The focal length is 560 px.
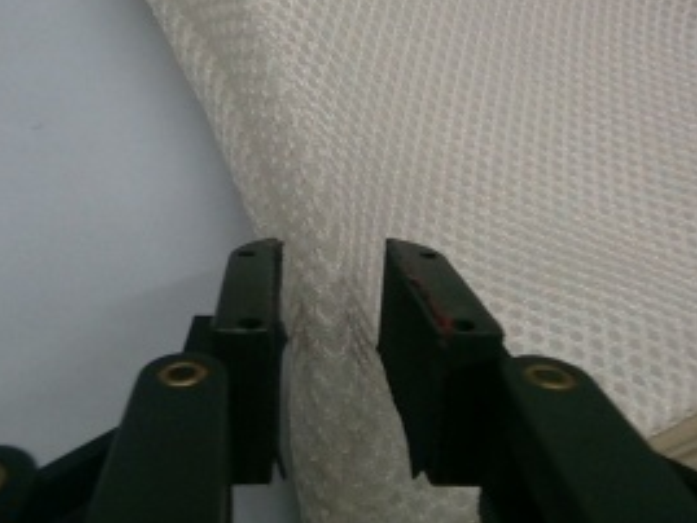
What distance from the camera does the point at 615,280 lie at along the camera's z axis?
14.2 cm

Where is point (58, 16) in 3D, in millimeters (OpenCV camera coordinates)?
(-85, -72, 154)

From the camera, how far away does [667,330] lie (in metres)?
0.134

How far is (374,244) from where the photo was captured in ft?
0.430

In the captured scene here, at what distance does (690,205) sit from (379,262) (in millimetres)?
92

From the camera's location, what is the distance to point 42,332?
0.117 meters

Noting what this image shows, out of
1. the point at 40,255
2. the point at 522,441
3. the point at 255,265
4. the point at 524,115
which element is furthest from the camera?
the point at 524,115

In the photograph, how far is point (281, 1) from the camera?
0.494 ft

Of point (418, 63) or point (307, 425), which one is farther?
point (418, 63)

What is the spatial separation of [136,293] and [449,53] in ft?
0.371

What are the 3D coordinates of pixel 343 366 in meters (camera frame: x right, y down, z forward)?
(-0.001, 0.019, 0.102)

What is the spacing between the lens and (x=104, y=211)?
13.2cm

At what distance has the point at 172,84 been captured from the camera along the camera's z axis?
15.1 centimetres

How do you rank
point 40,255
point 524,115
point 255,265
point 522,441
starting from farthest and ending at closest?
point 524,115 → point 40,255 → point 255,265 → point 522,441

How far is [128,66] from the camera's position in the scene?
0.496 ft

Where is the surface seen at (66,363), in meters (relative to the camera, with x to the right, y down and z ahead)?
(-0.062, 0.022, 0.116)

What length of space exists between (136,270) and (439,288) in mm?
74

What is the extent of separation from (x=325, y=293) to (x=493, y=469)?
0.044 m

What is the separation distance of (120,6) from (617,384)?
16.3 cm

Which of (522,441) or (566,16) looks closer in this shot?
(522,441)

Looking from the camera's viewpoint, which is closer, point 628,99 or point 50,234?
point 50,234

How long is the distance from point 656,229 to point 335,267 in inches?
3.66

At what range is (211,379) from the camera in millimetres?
69
